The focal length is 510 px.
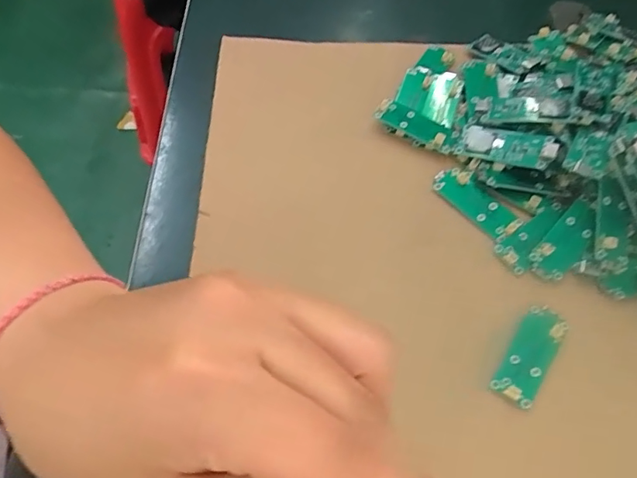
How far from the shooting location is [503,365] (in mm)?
232

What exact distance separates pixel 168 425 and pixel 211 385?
0.012m

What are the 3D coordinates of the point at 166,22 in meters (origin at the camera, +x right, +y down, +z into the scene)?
(-0.236, -0.338, 0.790)

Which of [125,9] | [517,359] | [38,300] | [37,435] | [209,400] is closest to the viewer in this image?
[209,400]

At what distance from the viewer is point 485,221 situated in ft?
0.878

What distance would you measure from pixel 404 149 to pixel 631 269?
13.2 centimetres

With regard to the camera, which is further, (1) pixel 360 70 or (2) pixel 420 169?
(1) pixel 360 70

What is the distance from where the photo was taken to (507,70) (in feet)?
1.008

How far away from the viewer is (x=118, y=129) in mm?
1173

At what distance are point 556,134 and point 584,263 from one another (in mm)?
69

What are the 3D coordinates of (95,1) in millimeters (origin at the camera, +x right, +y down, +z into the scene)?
(-635, -679, 1444)

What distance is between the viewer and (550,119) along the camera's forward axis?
26.6 cm

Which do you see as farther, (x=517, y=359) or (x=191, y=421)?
(x=517, y=359)

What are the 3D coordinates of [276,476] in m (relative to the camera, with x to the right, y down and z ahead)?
(-0.009, 0.051, 0.109)

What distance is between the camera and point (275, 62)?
1.111ft

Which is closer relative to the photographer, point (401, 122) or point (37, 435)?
point (37, 435)

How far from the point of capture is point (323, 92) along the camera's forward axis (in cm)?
34.1

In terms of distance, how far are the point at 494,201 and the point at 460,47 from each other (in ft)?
0.405

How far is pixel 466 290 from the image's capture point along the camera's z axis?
0.276 metres

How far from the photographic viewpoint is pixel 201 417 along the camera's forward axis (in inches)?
4.19

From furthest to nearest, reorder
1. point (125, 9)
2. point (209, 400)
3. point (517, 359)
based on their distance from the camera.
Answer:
point (125, 9)
point (517, 359)
point (209, 400)

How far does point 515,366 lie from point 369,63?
0.201 m

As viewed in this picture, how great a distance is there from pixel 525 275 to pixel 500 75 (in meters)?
0.123
